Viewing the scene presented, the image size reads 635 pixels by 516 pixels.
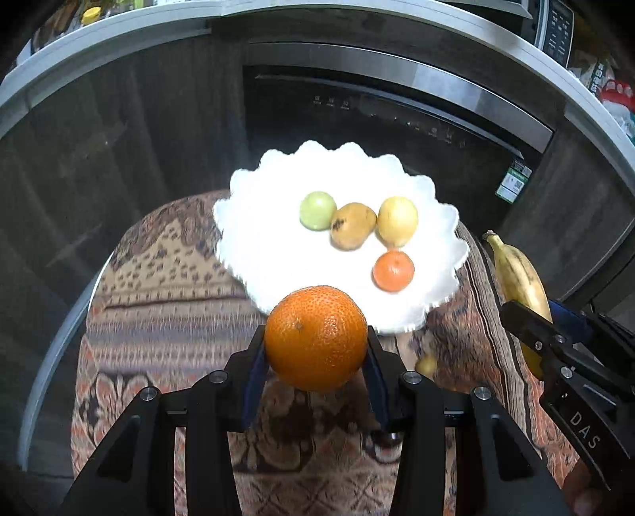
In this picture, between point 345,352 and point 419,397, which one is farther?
point 345,352

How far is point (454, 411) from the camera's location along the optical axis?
0.062m

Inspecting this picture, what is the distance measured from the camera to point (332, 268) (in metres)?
0.282

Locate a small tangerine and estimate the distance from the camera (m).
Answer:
(392,271), 0.246 m

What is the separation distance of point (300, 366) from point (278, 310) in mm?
25

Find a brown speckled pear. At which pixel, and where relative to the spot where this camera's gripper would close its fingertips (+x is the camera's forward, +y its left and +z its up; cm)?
[353,225], offset (13.9, -4.4, 8.5)

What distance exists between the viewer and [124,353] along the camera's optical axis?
0.201m

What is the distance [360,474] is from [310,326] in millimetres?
181

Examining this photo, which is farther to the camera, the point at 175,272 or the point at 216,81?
the point at 216,81

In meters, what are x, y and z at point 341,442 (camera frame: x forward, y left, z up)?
(0.180, -0.024, -0.156)

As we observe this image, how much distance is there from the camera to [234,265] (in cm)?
21.3

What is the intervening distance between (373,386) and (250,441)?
0.161 m

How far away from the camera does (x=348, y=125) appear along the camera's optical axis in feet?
1.300

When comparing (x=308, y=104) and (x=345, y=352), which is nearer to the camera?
(x=345, y=352)

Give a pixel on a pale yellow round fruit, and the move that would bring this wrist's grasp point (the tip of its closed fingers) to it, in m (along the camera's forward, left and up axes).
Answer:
(398, 220), offset (0.143, -0.100, 0.093)

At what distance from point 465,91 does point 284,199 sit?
0.339 m

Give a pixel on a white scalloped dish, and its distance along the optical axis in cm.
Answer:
(277, 246), 28.9 cm

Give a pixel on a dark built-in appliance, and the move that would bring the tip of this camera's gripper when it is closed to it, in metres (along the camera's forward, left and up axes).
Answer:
(377, 118), offset (0.232, -0.113, 0.302)

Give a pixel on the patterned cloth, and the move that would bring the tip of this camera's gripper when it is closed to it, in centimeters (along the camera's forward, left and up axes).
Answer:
(166, 286), offset (12.6, 17.7, 1.5)

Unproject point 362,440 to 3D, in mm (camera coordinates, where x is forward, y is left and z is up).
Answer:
(181, -44, -156)

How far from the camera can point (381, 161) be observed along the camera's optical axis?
0.325m

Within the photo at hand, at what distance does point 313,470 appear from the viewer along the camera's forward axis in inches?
6.40

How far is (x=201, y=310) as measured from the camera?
24.6 cm
